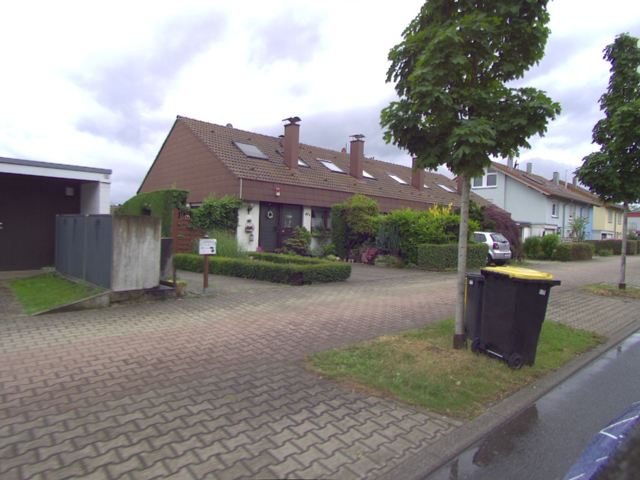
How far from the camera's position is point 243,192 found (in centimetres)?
1462

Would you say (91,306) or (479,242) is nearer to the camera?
(91,306)

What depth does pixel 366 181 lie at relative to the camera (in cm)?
2149

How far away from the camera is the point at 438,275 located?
12.1 meters

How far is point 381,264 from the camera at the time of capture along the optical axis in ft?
49.3

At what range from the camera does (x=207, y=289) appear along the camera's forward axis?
25.7 ft

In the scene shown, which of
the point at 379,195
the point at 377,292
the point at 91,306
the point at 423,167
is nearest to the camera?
the point at 423,167

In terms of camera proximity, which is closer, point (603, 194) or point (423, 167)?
point (423, 167)

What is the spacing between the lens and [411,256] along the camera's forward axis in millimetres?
14991

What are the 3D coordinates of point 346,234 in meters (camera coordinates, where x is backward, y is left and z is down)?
(-16.90, -1.09, -0.24)

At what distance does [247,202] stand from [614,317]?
11320mm

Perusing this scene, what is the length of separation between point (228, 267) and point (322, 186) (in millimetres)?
7661

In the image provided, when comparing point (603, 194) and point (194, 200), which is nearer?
point (603, 194)

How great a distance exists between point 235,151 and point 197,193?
2431 millimetres

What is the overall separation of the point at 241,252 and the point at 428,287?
559cm

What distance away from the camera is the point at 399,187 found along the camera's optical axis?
76.8ft

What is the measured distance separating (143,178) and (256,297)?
1744 cm

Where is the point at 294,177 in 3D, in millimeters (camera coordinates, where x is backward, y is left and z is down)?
(-17139, 1113, -2611)

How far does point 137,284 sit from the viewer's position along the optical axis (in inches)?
260

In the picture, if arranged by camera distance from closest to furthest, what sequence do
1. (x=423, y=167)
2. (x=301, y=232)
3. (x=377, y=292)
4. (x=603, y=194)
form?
(x=423, y=167), (x=377, y=292), (x=603, y=194), (x=301, y=232)

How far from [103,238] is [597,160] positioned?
11736mm

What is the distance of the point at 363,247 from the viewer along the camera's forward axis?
625 inches

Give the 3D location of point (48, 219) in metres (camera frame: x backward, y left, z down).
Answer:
(-9.33, 6.66, -0.50)
